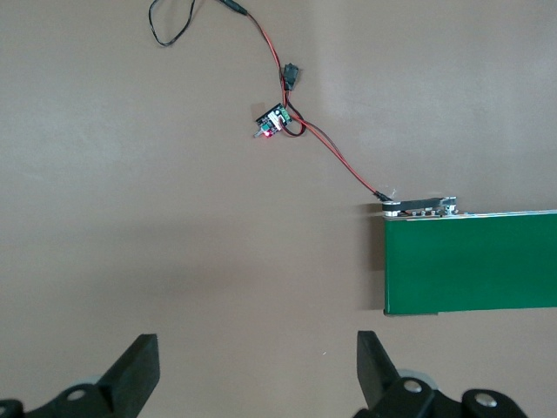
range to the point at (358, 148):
55.6 cm
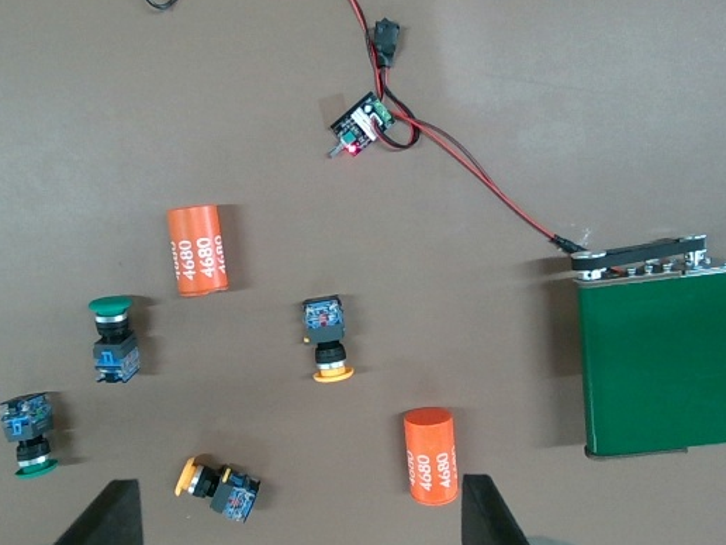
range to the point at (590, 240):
51.7 cm
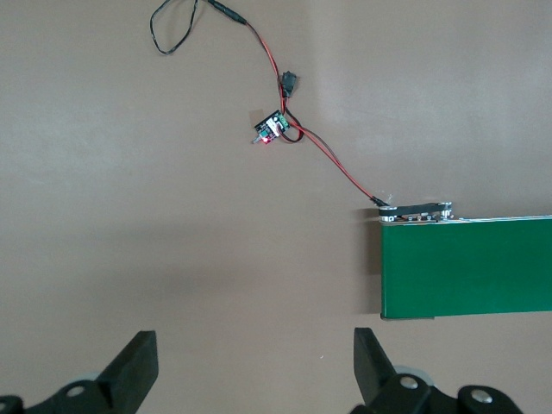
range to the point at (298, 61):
54.2 cm
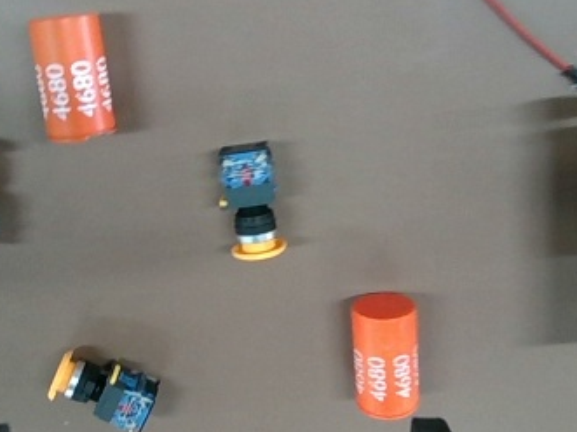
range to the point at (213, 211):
49.3 cm
